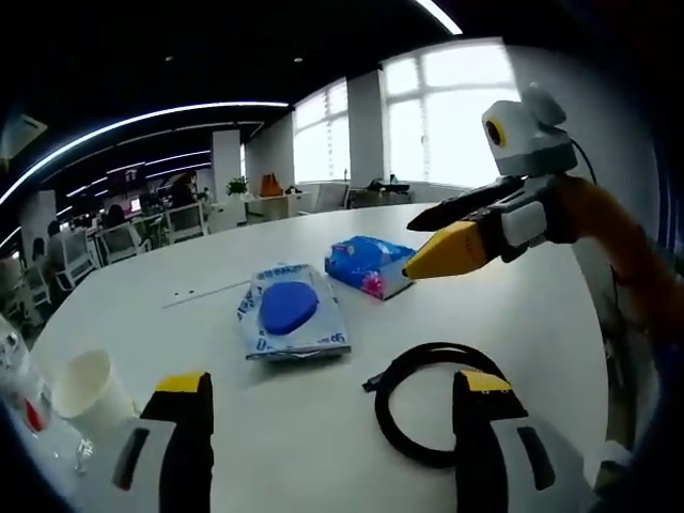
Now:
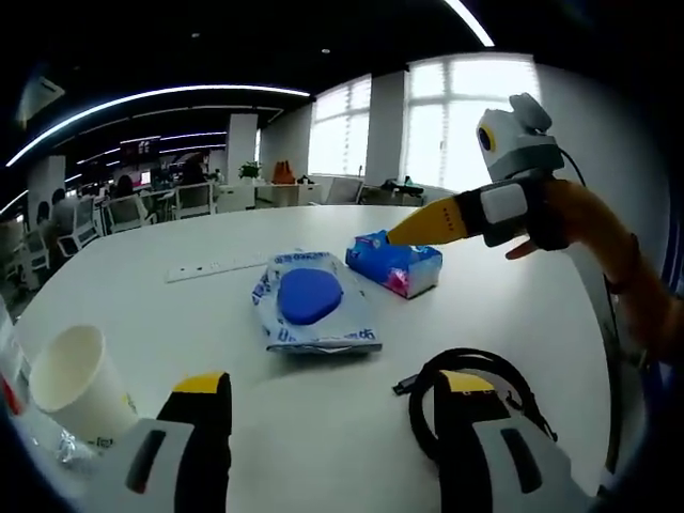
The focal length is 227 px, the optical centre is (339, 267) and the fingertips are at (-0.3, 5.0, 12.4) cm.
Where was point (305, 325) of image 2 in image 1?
[284, 334]
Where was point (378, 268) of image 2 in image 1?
[355, 274]
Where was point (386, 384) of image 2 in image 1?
[356, 382]
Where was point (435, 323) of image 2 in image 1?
[408, 321]
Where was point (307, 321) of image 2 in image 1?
[285, 330]
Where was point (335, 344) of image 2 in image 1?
[306, 349]
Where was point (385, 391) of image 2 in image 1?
[355, 389]
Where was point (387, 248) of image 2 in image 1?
[360, 253]
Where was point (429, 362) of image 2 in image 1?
[397, 359]
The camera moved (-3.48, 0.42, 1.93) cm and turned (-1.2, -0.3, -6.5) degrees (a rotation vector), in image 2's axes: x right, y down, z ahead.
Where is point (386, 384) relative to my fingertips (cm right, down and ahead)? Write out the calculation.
In image 1: (356, 382)
Lens distortion: too large to triangulate
Depth by eye ≈ 17.1 cm
Right of the camera ≈ 4.0 cm
Down from the camera ≈ 9.9 cm
Offset = (right, down, depth) − fingertips = (4.0, 9.9, 17.1) − (-0.3, 5.0, 12.4) = (4.3, 4.9, 4.7) cm
Would the fingertips close on that exact spot? no
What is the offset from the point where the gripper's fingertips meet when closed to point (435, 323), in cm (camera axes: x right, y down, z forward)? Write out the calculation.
In image 1: (408, 321)
Lens distortion: too large to triangulate
Depth by eye ≈ 25.5 cm
Right of the camera ≈ 11.9 cm
Down from the camera ≈ 6.9 cm
Offset = (right, down, depth) − fingertips = (11.9, 6.9, 25.5) − (-0.3, 5.0, 12.4) = (12.2, 1.9, 13.1) cm
Would the fingertips close on that exact spot? no
